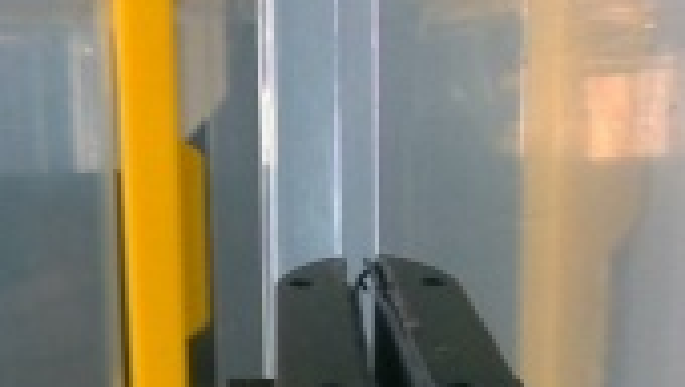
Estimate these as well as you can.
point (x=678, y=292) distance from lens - 8 inches.
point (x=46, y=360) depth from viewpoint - 7 inches.
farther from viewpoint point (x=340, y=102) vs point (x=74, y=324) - Point (x=74, y=324).
